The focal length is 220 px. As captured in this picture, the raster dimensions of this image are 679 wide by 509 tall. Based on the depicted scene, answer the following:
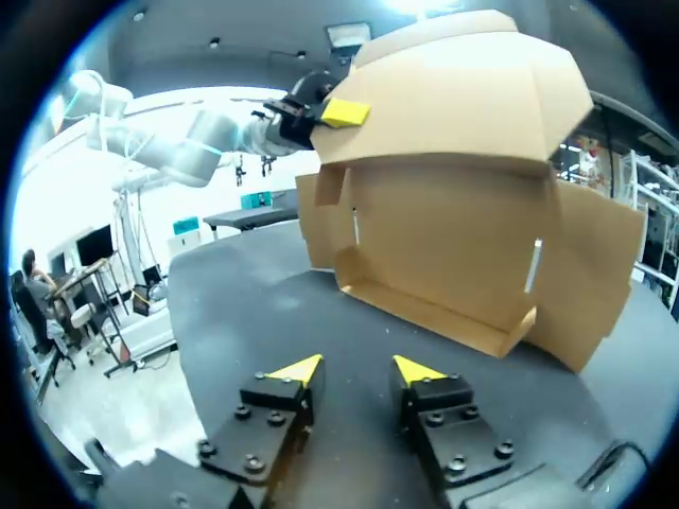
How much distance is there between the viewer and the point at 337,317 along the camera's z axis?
21.3 centimetres

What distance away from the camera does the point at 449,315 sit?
0.201 m

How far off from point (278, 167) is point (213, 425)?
3519 mm

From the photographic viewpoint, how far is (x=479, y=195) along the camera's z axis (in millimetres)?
144

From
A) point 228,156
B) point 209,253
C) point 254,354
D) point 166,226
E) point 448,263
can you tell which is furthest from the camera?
point 166,226

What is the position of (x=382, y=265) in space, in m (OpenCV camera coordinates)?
(0.031, -0.008, 0.251)

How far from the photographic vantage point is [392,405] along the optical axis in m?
0.117

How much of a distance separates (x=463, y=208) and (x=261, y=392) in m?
0.179

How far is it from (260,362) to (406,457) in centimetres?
12.6

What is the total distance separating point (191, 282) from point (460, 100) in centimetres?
42.4

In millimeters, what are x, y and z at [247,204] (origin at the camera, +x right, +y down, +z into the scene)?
(-1105, -705, 2027)

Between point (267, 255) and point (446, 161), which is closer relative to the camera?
point (446, 161)

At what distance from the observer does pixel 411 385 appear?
77 mm

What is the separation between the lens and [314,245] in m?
0.301

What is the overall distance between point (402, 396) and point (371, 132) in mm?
184

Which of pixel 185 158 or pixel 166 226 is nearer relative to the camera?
pixel 185 158

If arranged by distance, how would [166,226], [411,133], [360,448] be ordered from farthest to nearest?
[166,226]
[411,133]
[360,448]

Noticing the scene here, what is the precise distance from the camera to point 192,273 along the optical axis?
34.7cm

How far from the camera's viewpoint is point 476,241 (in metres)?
0.160

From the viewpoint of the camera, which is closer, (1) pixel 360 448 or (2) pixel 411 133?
(1) pixel 360 448

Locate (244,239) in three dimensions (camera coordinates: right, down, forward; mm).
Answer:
(-315, -95, 575)

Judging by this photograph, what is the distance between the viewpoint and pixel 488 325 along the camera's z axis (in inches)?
7.00

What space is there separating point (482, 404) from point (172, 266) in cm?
60.1
